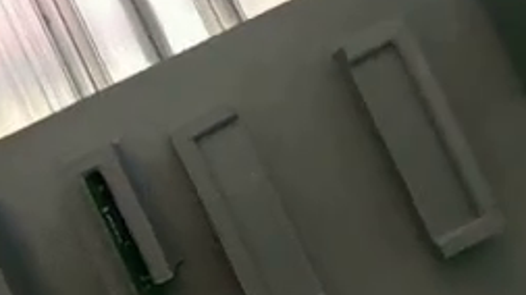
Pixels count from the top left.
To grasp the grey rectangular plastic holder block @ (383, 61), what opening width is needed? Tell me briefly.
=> It measures about 1.8cm.
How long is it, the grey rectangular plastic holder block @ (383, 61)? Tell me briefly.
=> It's about 5.8cm long.
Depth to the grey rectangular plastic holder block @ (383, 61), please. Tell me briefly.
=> Maybe 20.5cm.
